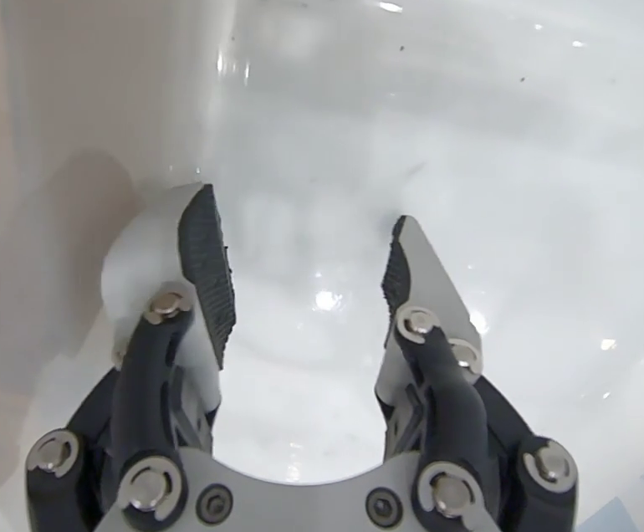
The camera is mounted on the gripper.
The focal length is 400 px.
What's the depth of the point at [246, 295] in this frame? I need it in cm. 16.4
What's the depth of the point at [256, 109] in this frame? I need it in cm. 11.8
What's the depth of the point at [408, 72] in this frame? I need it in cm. 10.8
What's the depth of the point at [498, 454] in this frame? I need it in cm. 8.1
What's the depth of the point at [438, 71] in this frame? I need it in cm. 10.7
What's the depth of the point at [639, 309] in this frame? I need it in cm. 14.9
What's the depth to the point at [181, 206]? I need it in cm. 10.8
